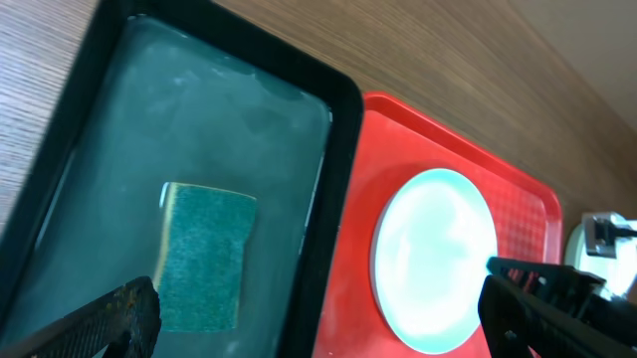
If the photo were mistakenly rotated 180 degrees and then flipped left-to-right, which side of centre would the green sponge be on, left or right?
(a) right
(b) left
Answer:
(b) left
After spinning the image a half circle, would the green sponge lie right or left of centre?
(a) right
(b) left
Answer:
(a) right
